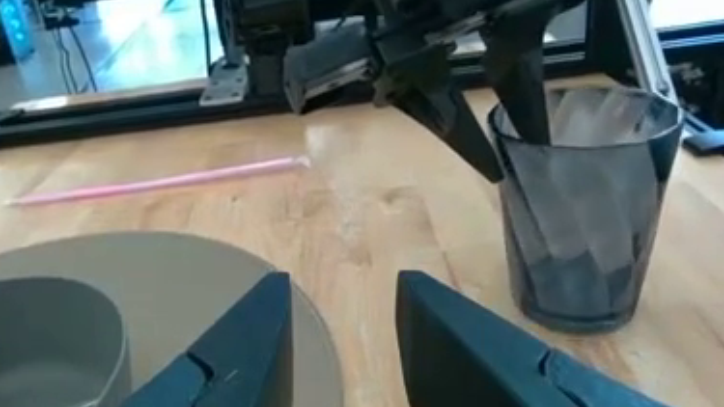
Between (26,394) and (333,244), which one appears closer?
(26,394)

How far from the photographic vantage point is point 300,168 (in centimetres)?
60.5

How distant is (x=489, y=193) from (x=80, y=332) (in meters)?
0.331

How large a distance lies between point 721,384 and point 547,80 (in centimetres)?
48.4

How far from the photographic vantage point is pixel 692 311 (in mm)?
384

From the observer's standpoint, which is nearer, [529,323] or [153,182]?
[529,323]

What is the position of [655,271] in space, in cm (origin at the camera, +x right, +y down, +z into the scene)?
(18.3, 4.2, 42.2)

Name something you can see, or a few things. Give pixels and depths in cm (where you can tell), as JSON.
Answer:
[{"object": "thin pink stick", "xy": [159, 184], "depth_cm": 59.1}, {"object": "blue-tinted clear cup", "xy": [585, 207]}]

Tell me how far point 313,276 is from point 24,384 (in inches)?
7.76

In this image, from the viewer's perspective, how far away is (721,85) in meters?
0.740

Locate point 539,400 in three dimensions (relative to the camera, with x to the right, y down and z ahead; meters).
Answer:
(0.018, 0.020, 0.066)

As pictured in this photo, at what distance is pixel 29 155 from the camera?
0.703 m

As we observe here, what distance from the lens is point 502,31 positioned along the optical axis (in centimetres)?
33.3

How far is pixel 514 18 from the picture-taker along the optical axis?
0.330 metres

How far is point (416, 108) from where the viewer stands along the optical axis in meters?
0.334

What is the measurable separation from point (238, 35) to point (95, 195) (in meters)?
0.229

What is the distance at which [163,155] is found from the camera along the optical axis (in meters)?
0.666
